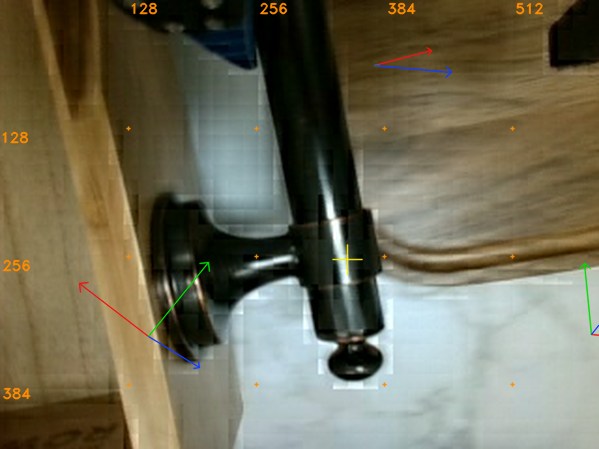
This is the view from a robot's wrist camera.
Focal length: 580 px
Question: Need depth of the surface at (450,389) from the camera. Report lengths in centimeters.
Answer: 25.9 centimeters

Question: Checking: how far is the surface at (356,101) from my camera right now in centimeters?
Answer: 23.3 centimeters

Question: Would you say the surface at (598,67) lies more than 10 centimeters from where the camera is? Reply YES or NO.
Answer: YES

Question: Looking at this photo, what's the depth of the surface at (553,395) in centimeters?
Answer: 25.8 centimeters

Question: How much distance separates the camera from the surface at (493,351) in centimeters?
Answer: 25.6 centimeters

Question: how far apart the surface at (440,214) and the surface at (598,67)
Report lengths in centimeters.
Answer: 8.2 centimeters

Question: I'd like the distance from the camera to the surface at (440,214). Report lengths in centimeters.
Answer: 23.6 centimeters

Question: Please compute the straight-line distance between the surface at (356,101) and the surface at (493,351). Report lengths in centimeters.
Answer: 12.4 centimeters

